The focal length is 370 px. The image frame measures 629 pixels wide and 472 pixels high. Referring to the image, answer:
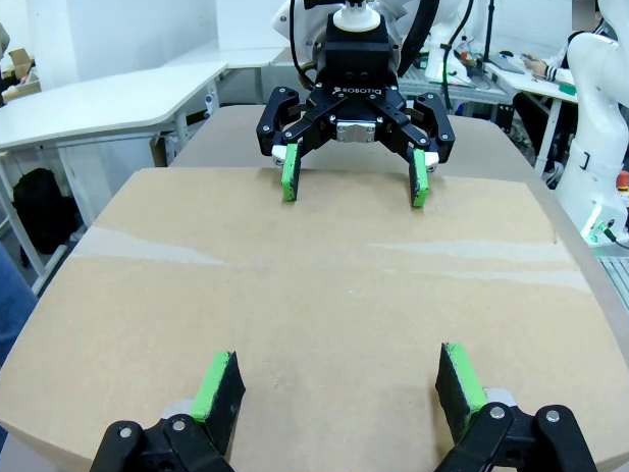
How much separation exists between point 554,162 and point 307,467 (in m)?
2.284

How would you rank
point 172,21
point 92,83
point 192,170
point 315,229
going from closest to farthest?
point 315,229
point 192,170
point 92,83
point 172,21

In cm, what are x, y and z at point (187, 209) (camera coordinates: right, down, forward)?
(-9.2, -1.9, 25.6)

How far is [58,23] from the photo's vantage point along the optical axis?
1.161 metres

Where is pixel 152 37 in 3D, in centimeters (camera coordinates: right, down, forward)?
(-95.6, -118.5, 183.5)

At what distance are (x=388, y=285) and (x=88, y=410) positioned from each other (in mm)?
164

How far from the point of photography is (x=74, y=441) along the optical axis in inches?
4.68

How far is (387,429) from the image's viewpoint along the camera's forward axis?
5.04 inches

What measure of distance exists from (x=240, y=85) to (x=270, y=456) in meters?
2.870

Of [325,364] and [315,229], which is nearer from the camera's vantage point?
[325,364]

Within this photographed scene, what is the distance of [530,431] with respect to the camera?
0.080 meters

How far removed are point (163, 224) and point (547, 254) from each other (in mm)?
264

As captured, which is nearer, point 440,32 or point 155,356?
point 155,356

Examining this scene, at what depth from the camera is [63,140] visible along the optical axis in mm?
751

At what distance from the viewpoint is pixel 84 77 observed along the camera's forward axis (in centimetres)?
136.0

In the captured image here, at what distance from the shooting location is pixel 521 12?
7.520 feet

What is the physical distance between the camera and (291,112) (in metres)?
0.295

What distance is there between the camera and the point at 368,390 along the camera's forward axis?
14.5cm

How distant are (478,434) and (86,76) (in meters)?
1.868

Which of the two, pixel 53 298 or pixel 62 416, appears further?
pixel 53 298

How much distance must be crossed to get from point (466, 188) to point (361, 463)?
232mm

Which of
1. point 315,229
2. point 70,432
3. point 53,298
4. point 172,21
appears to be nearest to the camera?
point 70,432

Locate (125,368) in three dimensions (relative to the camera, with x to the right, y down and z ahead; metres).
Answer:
(-0.086, 0.060, 0.147)
